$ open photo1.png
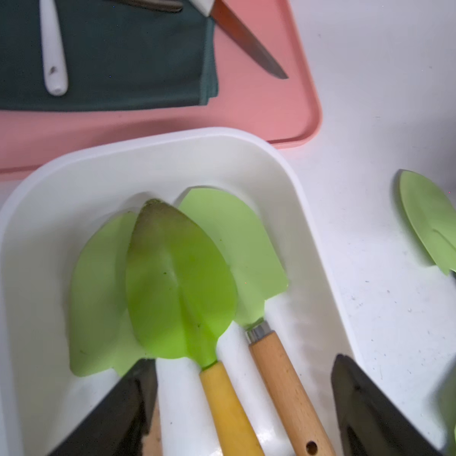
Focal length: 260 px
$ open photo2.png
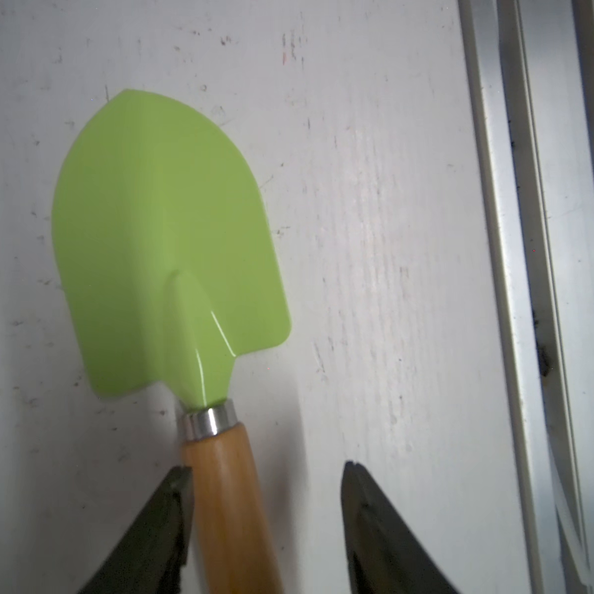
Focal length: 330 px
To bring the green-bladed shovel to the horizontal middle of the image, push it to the right.
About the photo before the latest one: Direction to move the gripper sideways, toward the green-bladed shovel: right.
